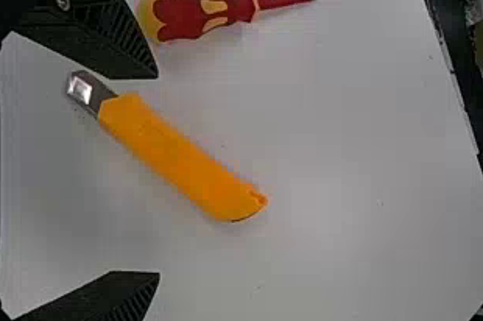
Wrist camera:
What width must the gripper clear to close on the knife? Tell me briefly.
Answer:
I'd put it at 3.0 cm.
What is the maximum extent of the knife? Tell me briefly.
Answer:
About 14.8 cm.
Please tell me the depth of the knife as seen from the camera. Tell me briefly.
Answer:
The depth is 22.5 cm.
